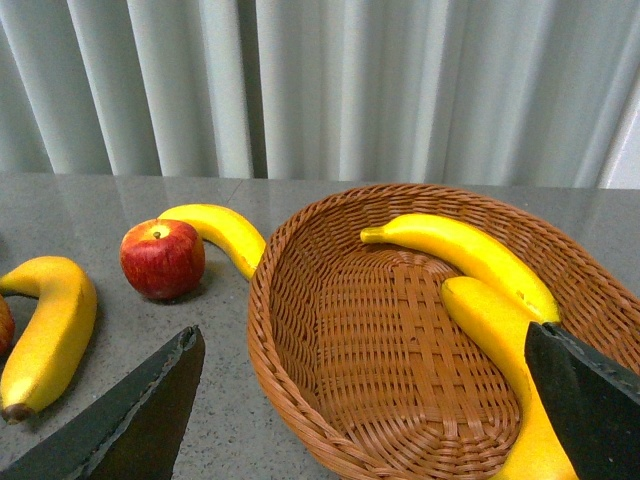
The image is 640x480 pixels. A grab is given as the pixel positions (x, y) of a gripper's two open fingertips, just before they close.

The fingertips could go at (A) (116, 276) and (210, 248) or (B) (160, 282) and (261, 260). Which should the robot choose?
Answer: A

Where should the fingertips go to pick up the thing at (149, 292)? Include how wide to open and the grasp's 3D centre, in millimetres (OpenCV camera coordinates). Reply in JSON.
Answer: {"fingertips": [[113, 273], [213, 250]], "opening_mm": 90, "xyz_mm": [-145, 16, 370]}

